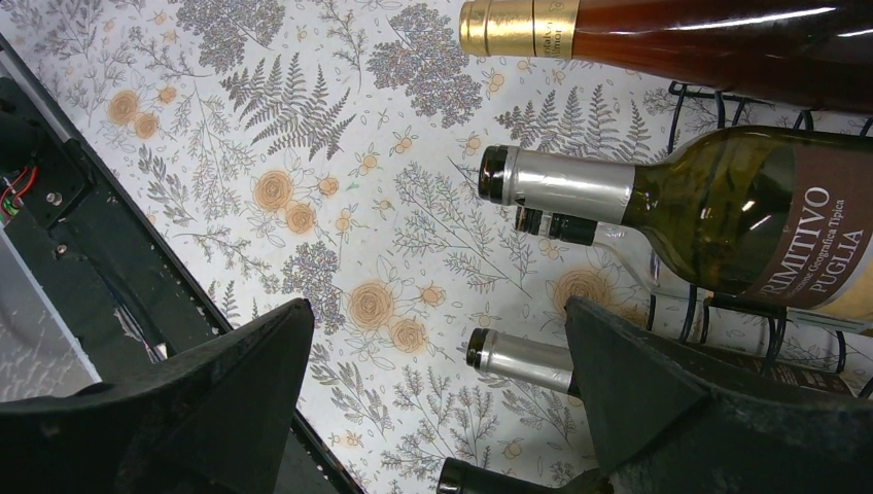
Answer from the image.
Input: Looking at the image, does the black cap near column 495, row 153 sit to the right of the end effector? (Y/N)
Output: Y
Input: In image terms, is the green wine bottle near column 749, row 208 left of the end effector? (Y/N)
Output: N
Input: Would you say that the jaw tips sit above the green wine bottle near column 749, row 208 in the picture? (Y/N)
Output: N.
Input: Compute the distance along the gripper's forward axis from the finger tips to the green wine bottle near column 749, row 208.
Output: To be level with the green wine bottle near column 749, row 208, the gripper must still advance 4.0 cm.
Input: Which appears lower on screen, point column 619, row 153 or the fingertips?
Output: In the image, the fingertips appear lower than point column 619, row 153.
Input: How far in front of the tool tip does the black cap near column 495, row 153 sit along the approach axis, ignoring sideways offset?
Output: The black cap near column 495, row 153 lies ahead of the gripper tips, along the gripper axis, by 9.0 cm.
